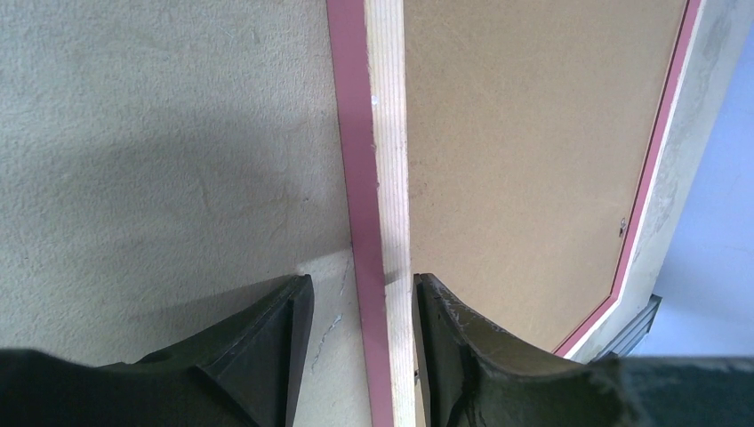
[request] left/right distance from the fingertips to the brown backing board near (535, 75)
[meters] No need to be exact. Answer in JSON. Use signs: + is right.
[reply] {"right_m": 0.09}
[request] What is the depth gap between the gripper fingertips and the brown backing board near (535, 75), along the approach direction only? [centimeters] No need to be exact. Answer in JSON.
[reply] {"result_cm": 12}
